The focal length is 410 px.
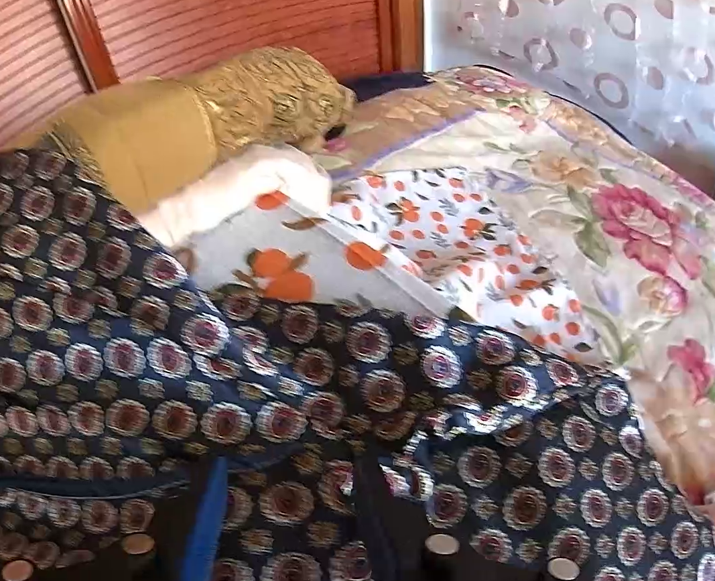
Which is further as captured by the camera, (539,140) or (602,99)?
(602,99)

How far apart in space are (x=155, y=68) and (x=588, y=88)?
4.771 ft

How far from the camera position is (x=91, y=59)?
0.434 meters

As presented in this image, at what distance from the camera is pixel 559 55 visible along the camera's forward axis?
1272 millimetres

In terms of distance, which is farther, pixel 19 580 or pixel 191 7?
pixel 191 7

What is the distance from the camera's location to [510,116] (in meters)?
0.759

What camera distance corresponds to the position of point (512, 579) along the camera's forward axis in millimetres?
61

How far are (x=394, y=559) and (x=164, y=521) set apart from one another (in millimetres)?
45

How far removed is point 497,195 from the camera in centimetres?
60.3

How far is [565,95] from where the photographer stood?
1.359 metres

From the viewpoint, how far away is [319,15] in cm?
68.8

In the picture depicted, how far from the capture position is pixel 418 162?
58.1 centimetres

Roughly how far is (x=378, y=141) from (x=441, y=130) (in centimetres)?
13.6

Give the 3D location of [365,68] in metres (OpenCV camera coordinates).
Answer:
(0.036, -0.506, 0.857)

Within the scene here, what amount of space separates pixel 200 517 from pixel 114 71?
62.8 cm

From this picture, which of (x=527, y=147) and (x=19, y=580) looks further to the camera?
(x=527, y=147)

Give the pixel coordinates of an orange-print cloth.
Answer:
(427, 240)

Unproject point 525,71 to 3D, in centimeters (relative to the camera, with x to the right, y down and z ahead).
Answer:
(69.7, -89.7, 142.1)
